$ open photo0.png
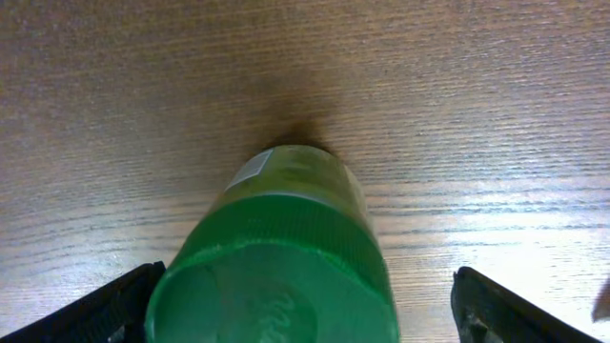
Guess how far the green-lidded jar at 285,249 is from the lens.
The green-lidded jar at 285,249 sits about 2.8 inches away.
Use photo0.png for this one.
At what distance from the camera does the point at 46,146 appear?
Depth: 6.1 inches.
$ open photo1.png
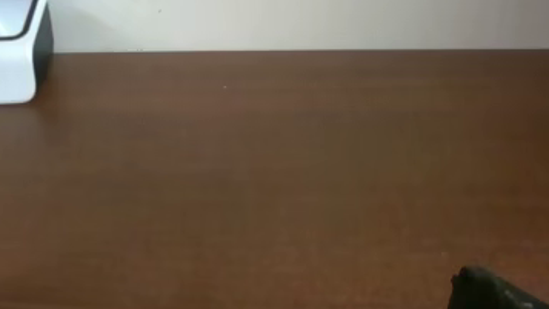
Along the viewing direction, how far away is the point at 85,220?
It's roughly 13.9 inches from the lens.
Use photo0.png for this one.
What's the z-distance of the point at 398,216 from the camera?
Roughly 6.1 inches.
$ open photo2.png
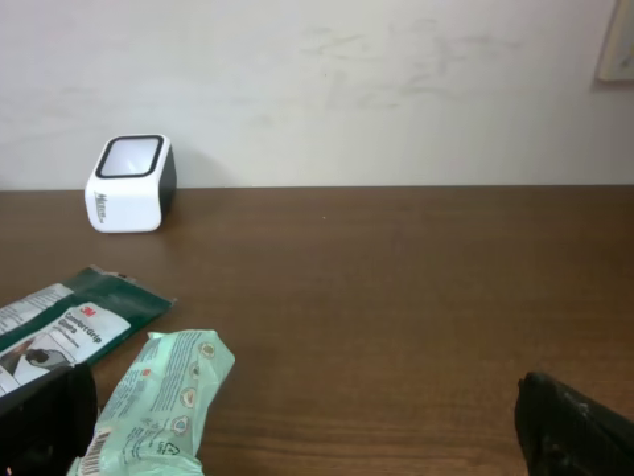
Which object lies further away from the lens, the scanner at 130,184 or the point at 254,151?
The point at 254,151, it's more distant.
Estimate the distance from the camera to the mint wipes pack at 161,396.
Its depth is about 10.2 inches.
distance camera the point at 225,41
21.1 inches or so.
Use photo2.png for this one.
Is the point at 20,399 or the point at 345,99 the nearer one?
The point at 20,399 is closer.
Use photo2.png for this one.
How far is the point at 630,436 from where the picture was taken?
2.7 inches, roughly.
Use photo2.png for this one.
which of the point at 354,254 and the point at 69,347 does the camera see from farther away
The point at 354,254, I'd say.
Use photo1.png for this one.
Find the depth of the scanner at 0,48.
That's 18.0 inches.
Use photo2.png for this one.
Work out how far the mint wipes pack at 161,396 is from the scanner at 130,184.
About 12.2 inches.
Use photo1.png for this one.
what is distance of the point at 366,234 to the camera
It's roughly 14.3 inches from the lens.
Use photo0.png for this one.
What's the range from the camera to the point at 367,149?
Maybe 5.7 inches.
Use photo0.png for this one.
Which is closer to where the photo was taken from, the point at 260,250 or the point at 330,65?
It's the point at 260,250.
